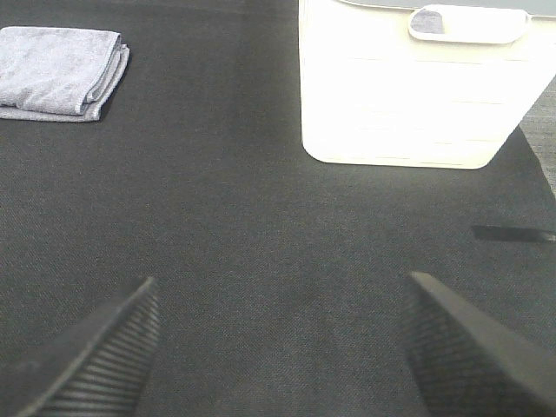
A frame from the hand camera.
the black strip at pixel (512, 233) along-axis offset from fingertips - 0.290 meters.
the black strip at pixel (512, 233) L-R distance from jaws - 0.241 meters right.
